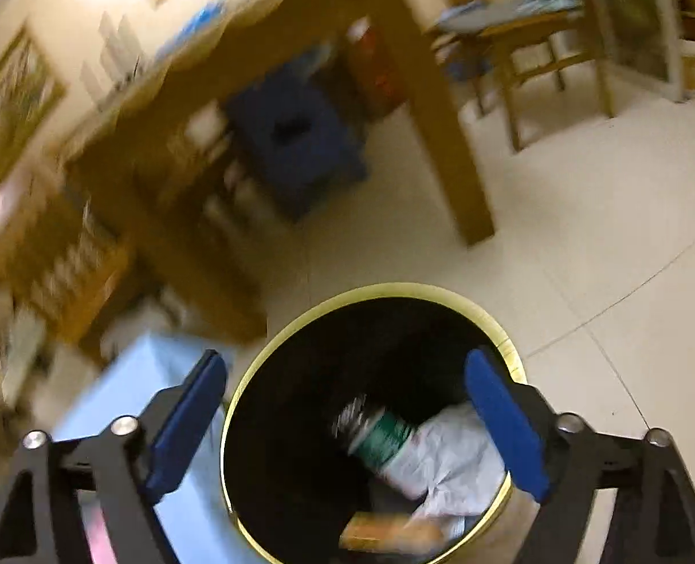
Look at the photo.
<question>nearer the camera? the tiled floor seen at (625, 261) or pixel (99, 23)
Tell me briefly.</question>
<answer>Closer: the tiled floor seen at (625, 261)</answer>
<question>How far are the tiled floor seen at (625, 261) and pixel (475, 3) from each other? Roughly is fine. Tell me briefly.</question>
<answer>Straight line: 136 centimetres.</answer>
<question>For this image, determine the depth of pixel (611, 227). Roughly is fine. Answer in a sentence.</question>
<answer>Its depth is about 69 centimetres.</answer>
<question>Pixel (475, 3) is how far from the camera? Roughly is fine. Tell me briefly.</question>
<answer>Close to 117 centimetres.</answer>
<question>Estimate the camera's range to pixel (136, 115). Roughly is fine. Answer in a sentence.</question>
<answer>It's roughly 55 centimetres from the lens.</answer>
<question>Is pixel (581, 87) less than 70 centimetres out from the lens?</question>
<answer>no</answer>
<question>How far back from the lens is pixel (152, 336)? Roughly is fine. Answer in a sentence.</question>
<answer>The camera is 40 centimetres from pixel (152, 336).</answer>
